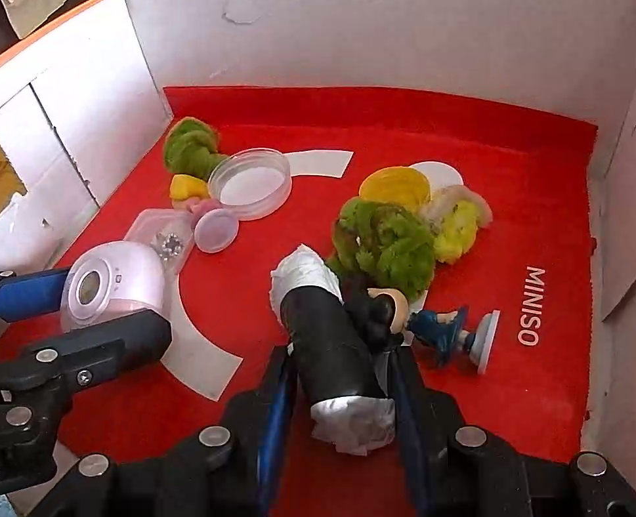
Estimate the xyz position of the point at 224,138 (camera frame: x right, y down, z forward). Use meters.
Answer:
(-0.057, -0.072, 0.233)

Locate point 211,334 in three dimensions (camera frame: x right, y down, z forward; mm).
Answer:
(-41, 29, 150)

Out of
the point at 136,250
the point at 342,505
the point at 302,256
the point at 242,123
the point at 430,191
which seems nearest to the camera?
the point at 342,505

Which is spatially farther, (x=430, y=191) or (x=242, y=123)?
(x=242, y=123)

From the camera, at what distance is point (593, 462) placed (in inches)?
2.38

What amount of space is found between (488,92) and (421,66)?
34mm

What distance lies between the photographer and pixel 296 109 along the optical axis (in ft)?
0.71

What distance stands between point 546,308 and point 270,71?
180mm

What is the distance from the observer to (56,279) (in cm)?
15.2

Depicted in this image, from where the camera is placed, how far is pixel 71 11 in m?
0.16

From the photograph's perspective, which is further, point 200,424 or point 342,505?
point 200,424

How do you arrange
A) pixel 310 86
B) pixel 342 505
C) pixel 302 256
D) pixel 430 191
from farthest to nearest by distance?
pixel 310 86 → pixel 430 191 → pixel 302 256 → pixel 342 505

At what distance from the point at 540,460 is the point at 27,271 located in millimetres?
239

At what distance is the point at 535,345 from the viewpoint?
12.2 centimetres

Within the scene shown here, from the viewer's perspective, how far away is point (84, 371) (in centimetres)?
10.4

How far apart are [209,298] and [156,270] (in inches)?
0.99

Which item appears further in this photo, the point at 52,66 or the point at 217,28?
the point at 217,28

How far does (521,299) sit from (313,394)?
0.09 meters

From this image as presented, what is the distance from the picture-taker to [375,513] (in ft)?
0.32

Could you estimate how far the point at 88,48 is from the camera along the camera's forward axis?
18.2cm

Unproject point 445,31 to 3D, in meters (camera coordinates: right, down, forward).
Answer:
(0.055, -0.100, 0.152)

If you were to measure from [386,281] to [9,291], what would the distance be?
0.15 m

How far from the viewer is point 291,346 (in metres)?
0.11
